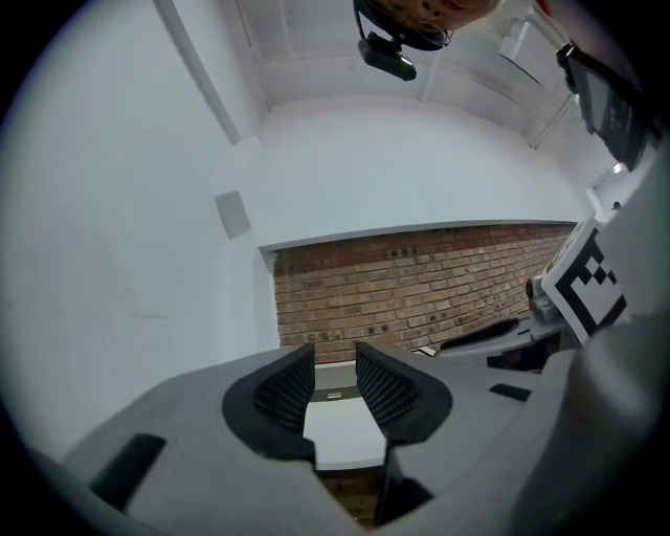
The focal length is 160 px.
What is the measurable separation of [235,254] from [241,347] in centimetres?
45.2

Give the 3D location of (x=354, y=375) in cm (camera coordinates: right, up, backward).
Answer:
(6.6, -38.9, -49.6)

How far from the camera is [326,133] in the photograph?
3.249 ft

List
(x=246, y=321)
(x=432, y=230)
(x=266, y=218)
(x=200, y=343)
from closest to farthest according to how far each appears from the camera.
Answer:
(x=200, y=343)
(x=246, y=321)
(x=266, y=218)
(x=432, y=230)

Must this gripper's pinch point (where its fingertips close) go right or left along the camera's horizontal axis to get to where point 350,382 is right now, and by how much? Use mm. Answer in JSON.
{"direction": "right", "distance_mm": 38}

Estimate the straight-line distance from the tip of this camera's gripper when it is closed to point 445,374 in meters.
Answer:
0.069

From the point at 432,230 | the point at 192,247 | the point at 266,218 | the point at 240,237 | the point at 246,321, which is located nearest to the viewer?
the point at 192,247

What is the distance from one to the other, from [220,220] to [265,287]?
0.426m

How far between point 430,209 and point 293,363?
998 millimetres

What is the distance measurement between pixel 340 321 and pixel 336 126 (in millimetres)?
1443

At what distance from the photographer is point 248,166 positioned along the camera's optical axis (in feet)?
2.423

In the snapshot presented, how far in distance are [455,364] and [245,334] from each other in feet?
2.554

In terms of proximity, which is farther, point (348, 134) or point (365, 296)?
point (348, 134)

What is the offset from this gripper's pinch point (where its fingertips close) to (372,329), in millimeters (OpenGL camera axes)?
(187, -285, -695)

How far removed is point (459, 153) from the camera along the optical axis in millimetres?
921

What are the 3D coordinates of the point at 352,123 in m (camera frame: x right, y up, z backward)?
(0.133, 1.183, -1.023)

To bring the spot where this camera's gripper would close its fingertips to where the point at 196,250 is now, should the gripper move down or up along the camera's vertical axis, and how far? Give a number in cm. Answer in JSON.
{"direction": "up", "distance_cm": 11.9}

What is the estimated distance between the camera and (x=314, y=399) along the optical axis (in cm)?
41.2

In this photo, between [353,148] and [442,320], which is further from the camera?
[353,148]

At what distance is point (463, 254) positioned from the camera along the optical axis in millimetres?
882

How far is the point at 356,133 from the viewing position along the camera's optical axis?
979 millimetres

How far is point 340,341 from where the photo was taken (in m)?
0.794

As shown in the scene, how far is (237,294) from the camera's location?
2.211ft

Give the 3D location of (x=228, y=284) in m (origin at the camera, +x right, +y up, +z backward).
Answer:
(-0.529, -0.087, -0.687)

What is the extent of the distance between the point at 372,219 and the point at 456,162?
3.001 feet

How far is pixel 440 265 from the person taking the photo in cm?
87.5
